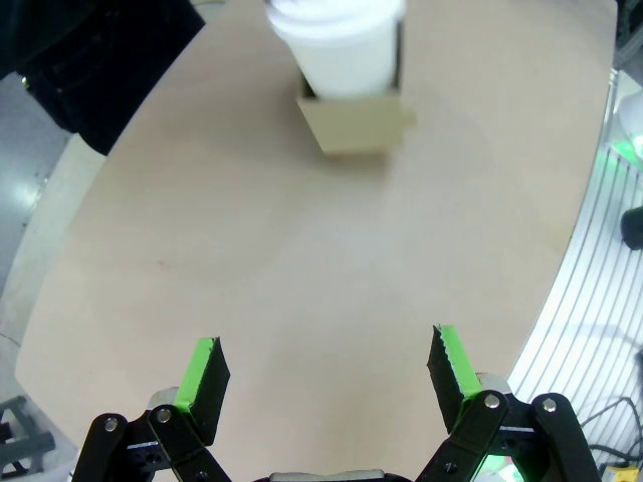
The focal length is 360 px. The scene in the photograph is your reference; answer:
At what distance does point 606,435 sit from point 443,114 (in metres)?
0.669

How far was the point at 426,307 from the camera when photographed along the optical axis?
1.327ft

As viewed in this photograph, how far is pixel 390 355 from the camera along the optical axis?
39.9 cm

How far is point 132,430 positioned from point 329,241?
0.343 m

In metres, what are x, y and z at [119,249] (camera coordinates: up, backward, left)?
(-0.004, -0.436, 0.270)

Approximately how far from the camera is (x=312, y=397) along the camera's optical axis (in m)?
0.396

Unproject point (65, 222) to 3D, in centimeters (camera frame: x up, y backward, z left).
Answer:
(11.6, -146.5, 124.2)

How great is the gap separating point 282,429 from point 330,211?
0.872ft

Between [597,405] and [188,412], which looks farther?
[597,405]

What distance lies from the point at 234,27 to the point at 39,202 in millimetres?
1683

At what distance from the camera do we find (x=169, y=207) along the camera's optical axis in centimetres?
44.0

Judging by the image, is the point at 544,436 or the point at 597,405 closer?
the point at 544,436

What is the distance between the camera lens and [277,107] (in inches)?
17.71

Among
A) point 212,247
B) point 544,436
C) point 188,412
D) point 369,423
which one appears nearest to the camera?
point 544,436

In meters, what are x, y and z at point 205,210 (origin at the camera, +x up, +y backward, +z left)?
(0.045, -0.436, 0.144)

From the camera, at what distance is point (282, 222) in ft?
1.403

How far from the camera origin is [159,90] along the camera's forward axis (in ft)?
1.534

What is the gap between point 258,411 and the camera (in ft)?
1.303

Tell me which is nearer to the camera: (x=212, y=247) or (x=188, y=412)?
(x=188, y=412)

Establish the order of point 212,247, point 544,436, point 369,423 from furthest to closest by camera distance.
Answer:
point 212,247
point 369,423
point 544,436

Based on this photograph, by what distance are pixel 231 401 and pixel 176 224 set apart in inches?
9.01

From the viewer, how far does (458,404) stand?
10.0cm

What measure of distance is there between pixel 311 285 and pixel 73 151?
173.5 centimetres
